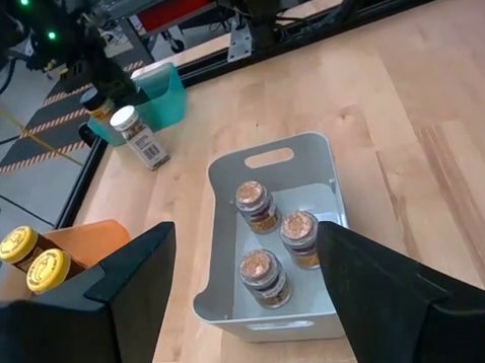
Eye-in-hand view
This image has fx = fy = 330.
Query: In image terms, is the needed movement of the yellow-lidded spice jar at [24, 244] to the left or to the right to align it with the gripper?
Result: Right.
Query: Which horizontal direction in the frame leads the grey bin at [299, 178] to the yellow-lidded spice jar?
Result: Left.
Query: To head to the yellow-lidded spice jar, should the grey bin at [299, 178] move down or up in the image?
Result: Down.
